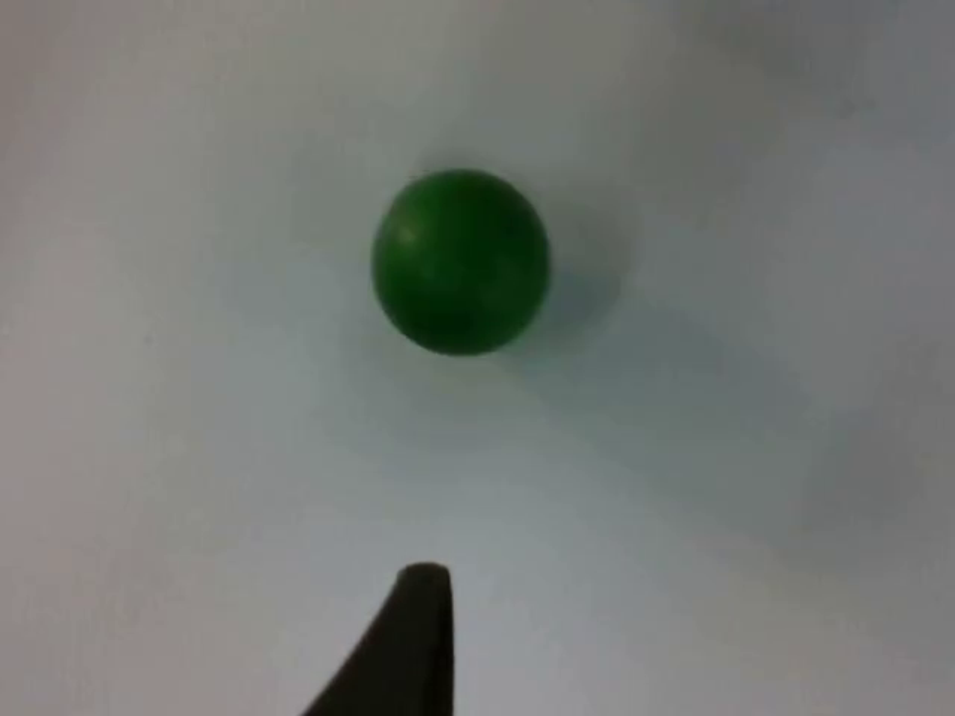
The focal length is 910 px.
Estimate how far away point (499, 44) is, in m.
0.238
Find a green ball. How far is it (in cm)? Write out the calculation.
Pixel: (463, 254)
Edges: (461, 170), (461, 354)
Apparent size = 354 - 170 = 184 px
Real size ~ 4.3 cm
Distance from the camera = focal length * real size / apparent size = 910 * 4.3 / 184 = 21.3 cm
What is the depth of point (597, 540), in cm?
24.2
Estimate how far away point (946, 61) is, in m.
0.236
